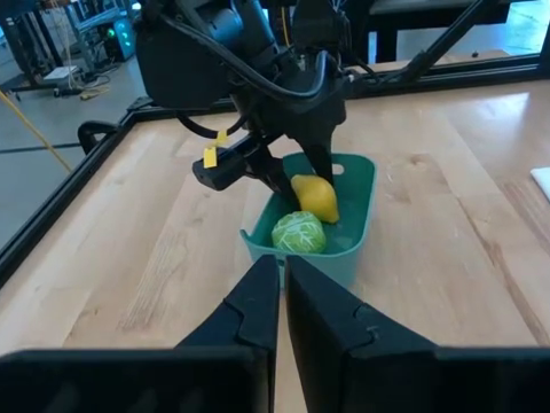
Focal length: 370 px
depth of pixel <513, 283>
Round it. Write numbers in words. Twelve inches.
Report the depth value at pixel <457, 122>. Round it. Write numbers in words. Twenty-two inches.
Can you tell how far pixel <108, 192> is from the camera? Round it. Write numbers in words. Twenty inches.
